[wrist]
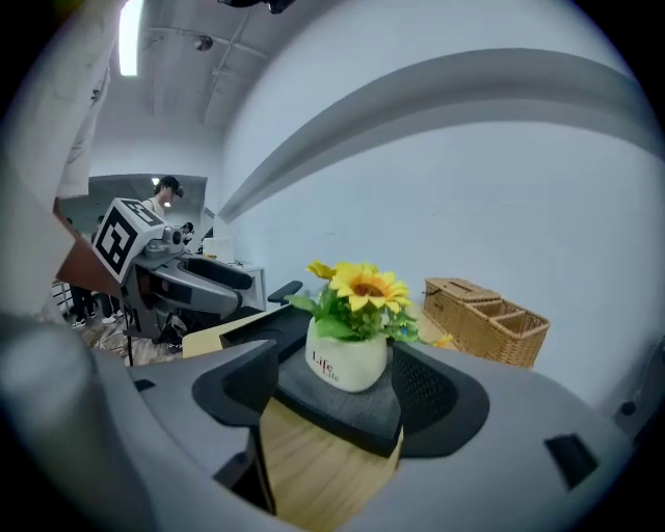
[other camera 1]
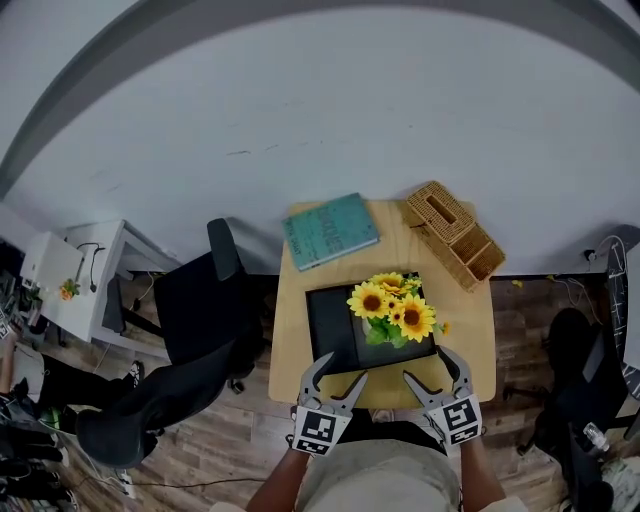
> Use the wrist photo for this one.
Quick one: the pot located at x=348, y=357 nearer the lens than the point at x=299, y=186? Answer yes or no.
yes
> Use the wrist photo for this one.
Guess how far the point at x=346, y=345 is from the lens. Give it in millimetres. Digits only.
173
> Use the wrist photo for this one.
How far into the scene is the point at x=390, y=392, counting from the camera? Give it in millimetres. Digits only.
171
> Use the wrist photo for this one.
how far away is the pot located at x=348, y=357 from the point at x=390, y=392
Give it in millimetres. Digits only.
87
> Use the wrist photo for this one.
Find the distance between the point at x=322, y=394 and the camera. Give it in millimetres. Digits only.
178
